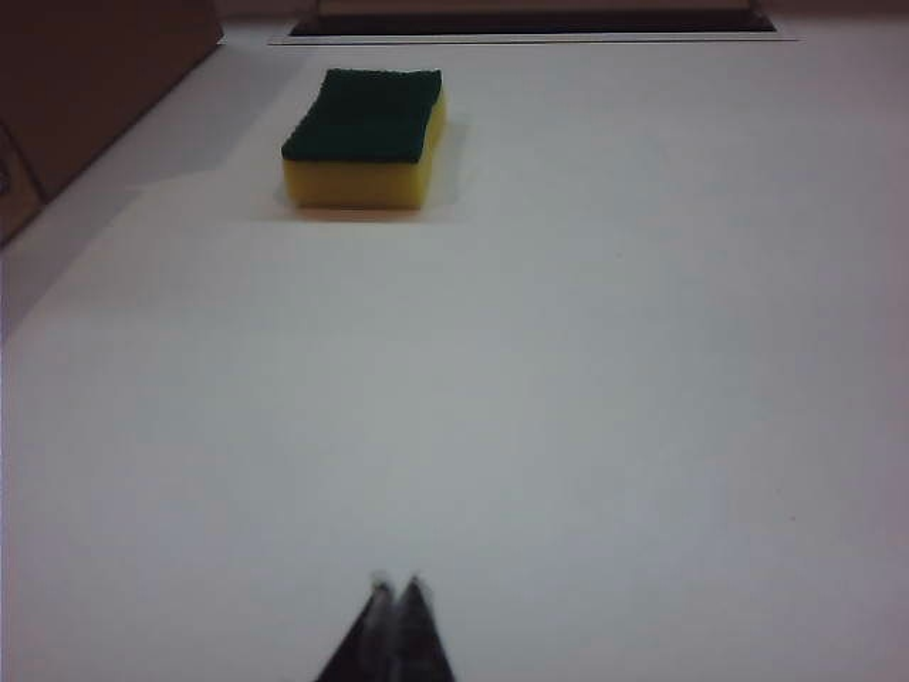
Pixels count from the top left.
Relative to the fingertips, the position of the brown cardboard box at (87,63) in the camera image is higher.
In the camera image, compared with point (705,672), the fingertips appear higher.
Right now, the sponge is 26.3 cm from the gripper tips.
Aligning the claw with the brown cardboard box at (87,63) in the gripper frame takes 21.1 cm left and 2.3 cm up.
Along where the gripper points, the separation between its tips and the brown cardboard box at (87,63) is 32.8 cm.
